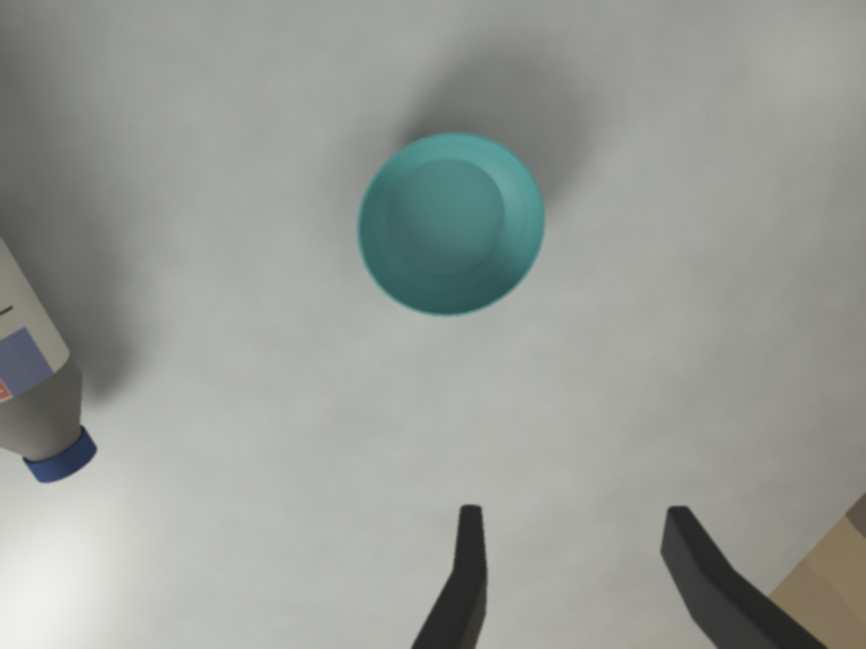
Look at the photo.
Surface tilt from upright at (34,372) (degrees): 34°
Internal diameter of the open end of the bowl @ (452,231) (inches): 3.4 inches
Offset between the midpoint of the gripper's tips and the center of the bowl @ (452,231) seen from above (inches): 0.7 inches
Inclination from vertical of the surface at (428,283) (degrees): 47°
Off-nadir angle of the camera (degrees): 28°
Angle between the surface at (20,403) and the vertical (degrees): 58°
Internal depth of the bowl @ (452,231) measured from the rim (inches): 0.8 inches
